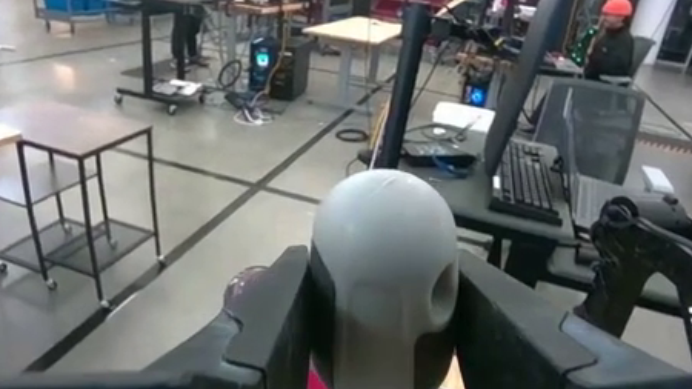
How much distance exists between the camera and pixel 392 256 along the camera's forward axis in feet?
0.280

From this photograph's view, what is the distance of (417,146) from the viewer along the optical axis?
51.26 inches

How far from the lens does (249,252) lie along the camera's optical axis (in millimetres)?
2557

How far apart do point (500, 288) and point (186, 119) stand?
432.0 centimetres

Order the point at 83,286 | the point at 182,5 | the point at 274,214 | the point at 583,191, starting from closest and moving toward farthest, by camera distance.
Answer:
the point at 583,191, the point at 83,286, the point at 274,214, the point at 182,5

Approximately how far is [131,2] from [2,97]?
4.188ft

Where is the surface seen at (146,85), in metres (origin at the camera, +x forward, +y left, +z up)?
(4.258, 1.736, 0.950)

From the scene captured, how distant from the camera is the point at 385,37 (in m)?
4.484

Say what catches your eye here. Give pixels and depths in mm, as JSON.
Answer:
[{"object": "grey-handled screwdriver", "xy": [383, 285], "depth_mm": 85}]

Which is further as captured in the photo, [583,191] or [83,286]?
[83,286]

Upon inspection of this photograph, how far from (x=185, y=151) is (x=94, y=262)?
1671mm

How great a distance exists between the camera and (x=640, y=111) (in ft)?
7.919

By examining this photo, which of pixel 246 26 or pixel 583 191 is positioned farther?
pixel 246 26

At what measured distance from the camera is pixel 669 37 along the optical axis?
16.660 ft

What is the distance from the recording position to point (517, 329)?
0.235 ft

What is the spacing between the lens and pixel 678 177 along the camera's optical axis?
14.094 feet

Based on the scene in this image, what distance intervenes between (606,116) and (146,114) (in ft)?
11.110

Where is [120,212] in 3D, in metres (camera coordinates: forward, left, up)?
(2.658, 1.220, -0.099)
